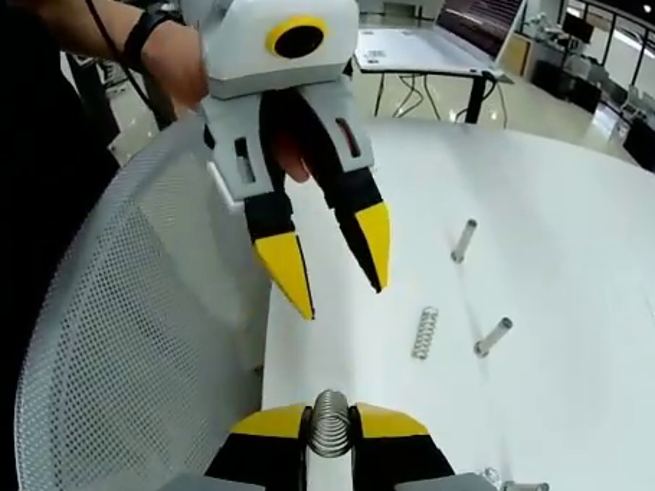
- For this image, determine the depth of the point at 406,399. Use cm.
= 23.5
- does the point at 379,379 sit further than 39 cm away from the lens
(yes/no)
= no
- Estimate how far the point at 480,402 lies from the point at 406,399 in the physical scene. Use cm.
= 7.2
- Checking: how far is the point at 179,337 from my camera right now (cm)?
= 26.3
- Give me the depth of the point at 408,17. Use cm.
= 433.4
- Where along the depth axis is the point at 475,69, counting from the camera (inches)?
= 16.7
